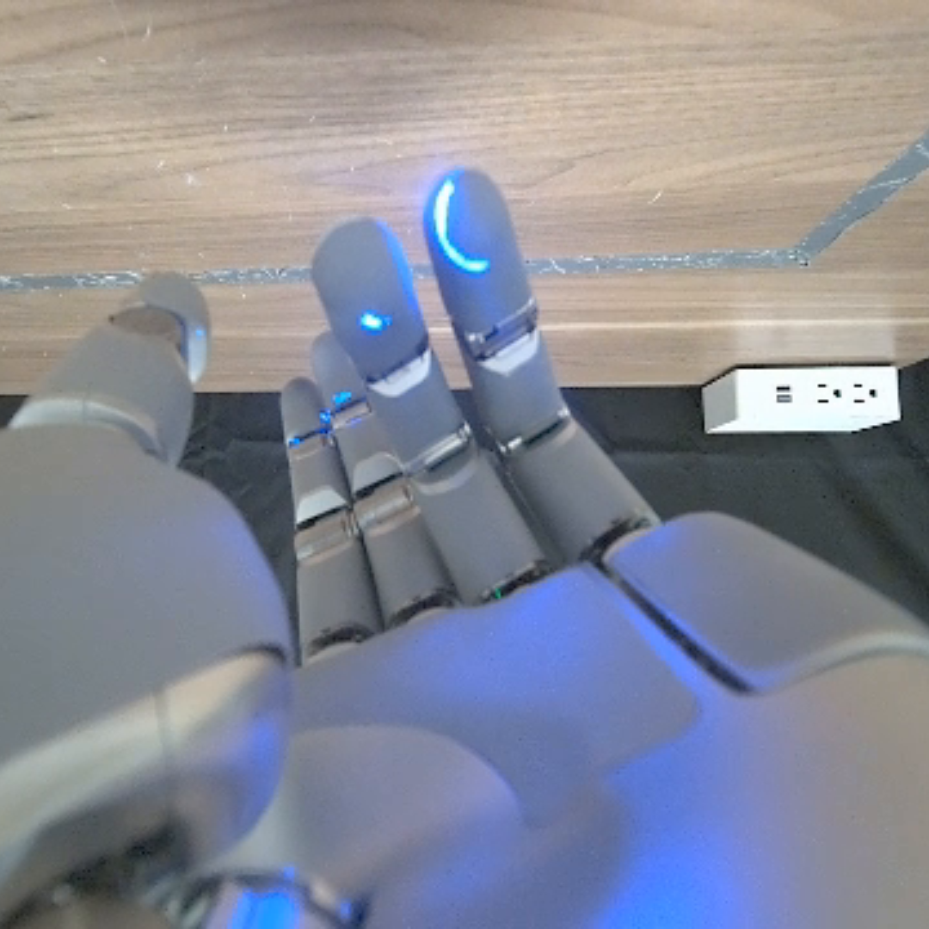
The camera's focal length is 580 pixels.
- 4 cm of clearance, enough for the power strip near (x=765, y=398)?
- No.
